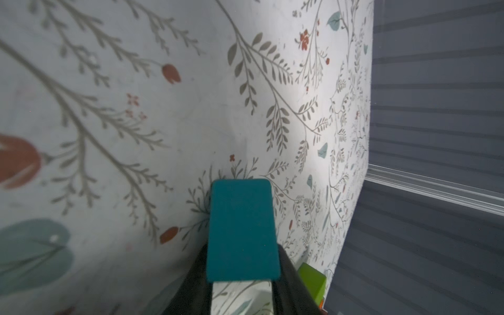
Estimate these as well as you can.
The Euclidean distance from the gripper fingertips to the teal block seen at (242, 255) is 0.027 m.
